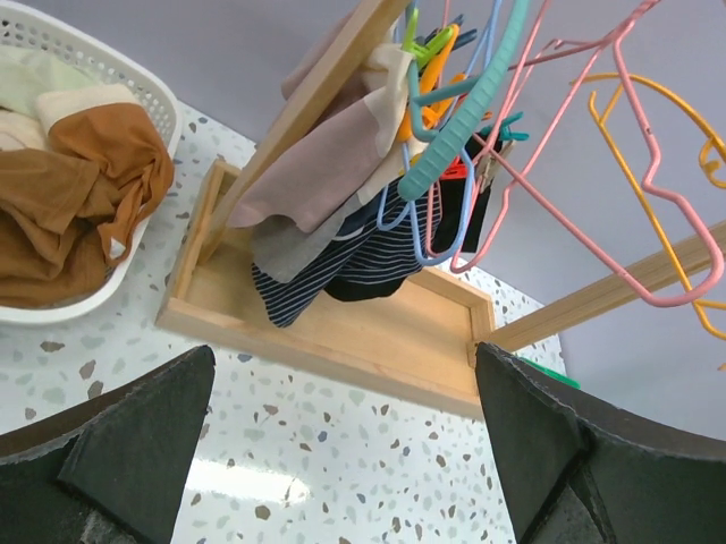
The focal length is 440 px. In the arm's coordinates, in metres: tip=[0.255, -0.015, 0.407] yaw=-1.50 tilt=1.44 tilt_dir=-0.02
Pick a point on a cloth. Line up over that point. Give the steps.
Cloth: pixel (377, 257)
Where the gripper would land: (108, 482)
Offset right in the picture ≈ 0.139 m
Offset up in the picture ≈ 0.185 m
Picture right, in the arm's axes = (cos(yaw), sin(yaw)) = (cos(-1.50), sin(-1.50)) = (0.071, -0.997)
Picture up, in the arm's axes = (-sin(yaw), cos(yaw)) = (0.997, 0.071)
Move = offset right × picture right + offset up × picture up = 0.139 × (0.071, -0.997) + 0.185 × (0.997, 0.071) = (0.194, -0.125) m
Target = tip + move = (0.255, -0.015) + (0.194, -0.125) = (0.449, -0.140) m
Length of the move = √(0.194² + (-0.125)²) = 0.231 m
Already lined up (within 0.02 m)? 0.231 ≥ 0.02, so no
